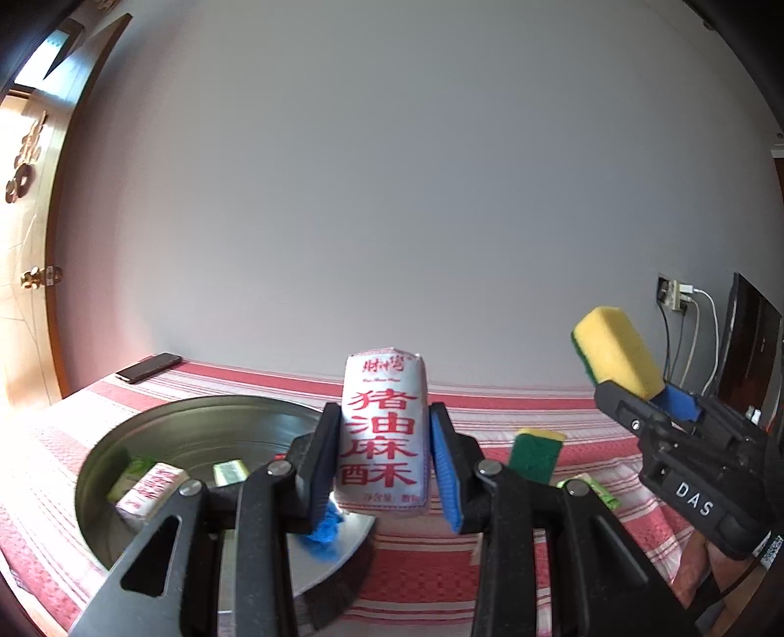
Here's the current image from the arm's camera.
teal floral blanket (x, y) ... no teal floral blanket in view
